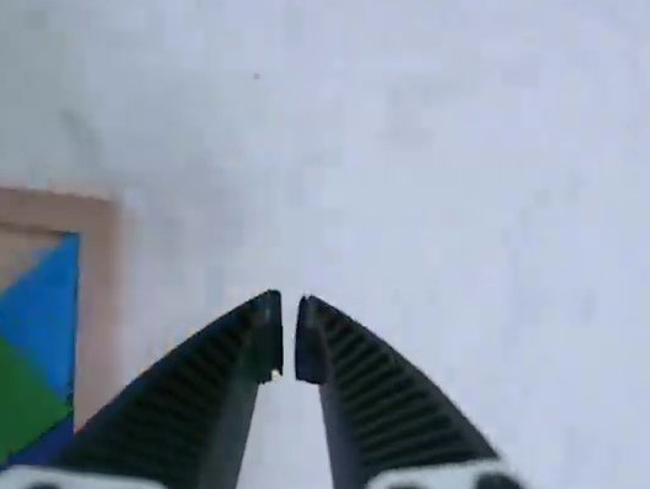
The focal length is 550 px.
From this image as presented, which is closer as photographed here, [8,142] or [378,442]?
[378,442]

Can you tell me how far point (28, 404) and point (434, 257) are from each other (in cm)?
12.0

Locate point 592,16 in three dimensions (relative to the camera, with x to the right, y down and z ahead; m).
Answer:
(0.068, -0.058, 0.142)

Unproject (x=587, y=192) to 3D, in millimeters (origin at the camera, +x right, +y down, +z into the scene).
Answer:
(70, -14, 151)

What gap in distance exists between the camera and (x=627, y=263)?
154 millimetres

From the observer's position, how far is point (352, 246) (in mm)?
154

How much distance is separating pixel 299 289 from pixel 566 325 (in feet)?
0.249

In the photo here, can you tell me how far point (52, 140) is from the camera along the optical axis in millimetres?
149

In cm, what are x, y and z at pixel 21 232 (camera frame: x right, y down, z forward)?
(-8.1, -0.3, 14.8)

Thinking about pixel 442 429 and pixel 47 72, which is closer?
pixel 442 429

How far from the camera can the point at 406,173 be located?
0.150m

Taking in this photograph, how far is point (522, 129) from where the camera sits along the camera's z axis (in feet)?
0.485

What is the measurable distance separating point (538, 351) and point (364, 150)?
2.97 inches

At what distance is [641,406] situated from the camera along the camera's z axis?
0.162 meters

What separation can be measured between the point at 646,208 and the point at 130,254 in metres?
0.142

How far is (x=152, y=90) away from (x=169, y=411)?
0.291 ft

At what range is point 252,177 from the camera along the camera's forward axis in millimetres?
150

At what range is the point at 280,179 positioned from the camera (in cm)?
15.1

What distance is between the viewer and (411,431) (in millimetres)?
90

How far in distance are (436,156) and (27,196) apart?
111 millimetres
